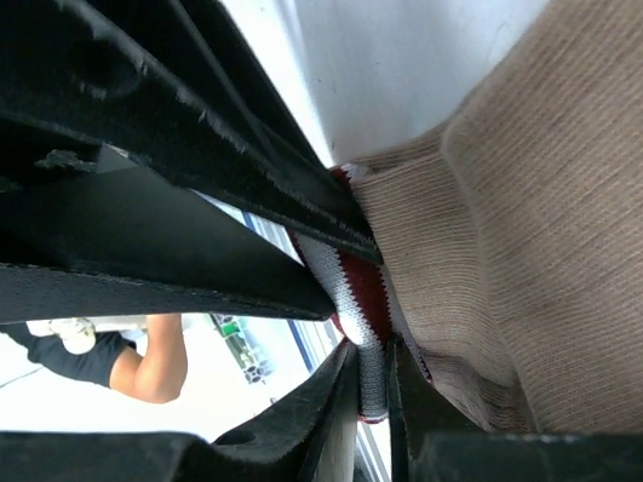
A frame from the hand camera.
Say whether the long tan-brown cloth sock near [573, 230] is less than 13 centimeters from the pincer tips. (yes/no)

Yes

